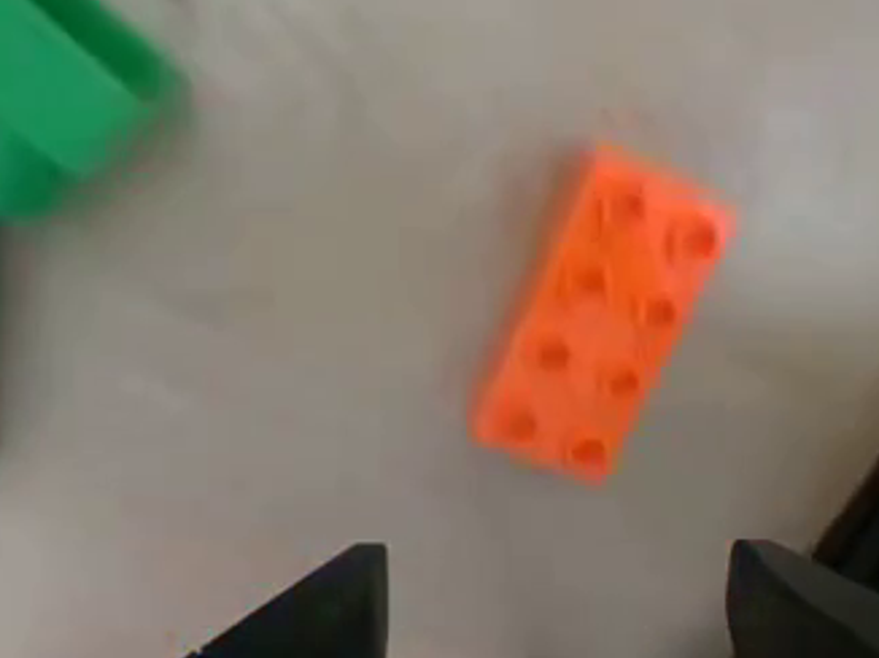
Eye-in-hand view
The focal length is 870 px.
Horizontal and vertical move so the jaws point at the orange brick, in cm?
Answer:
1.5 right, 1.6 up
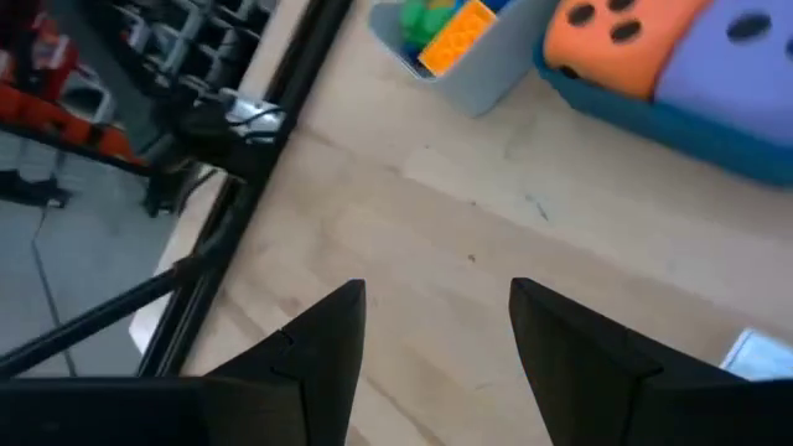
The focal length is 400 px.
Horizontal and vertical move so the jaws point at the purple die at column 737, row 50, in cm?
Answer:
16.3 right, 6.9 up
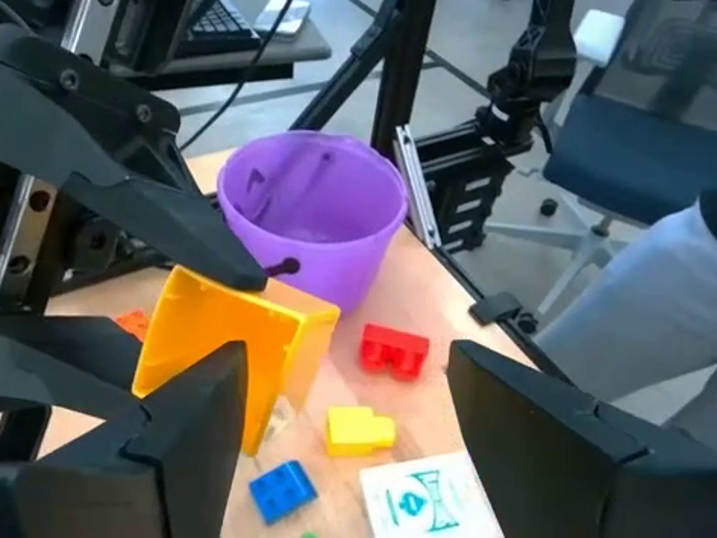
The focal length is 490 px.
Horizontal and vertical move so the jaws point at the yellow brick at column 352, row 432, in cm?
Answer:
3.2 right, 20.7 down
